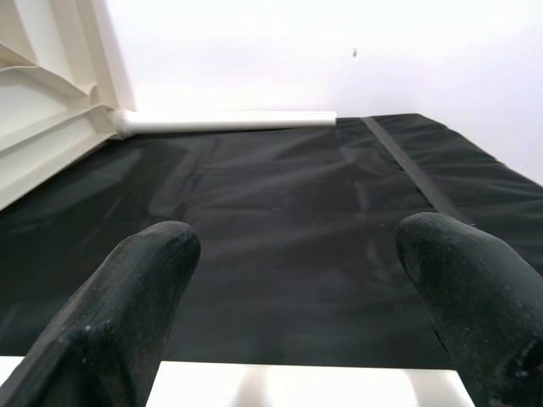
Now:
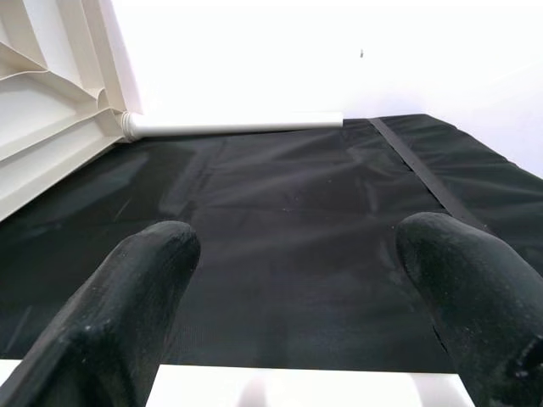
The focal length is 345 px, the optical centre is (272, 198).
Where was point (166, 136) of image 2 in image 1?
[159, 133]
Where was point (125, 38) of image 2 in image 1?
[117, 34]
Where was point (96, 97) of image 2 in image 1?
[87, 93]
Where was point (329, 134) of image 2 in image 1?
[322, 133]
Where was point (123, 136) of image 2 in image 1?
[115, 132]
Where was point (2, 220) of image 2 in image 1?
out of view
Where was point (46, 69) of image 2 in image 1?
[36, 65]
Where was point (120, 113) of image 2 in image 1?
[112, 109]
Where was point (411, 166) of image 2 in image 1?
[401, 165]
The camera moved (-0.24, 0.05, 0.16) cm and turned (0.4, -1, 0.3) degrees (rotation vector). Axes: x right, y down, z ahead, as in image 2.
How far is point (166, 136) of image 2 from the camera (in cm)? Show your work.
In image 1: (159, 133)
Lens distortion: small
Without the rotation = (159, 133) rotated by (-0.4, 1, -0.3) degrees = (165, 136)
Shift in x = 165 - 166 = -1 px, too small to triangulate
Depth by eye: about 58.9 cm
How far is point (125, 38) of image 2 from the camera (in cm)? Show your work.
In image 1: (117, 34)
Lens distortion: small
Without the rotation = (117, 34) rotated by (-0.4, 1, -0.3) degrees = (124, 39)
Shift in x = 124 - 125 = -1 px, too small to triangulate
Depth by eye: about 56.3 cm
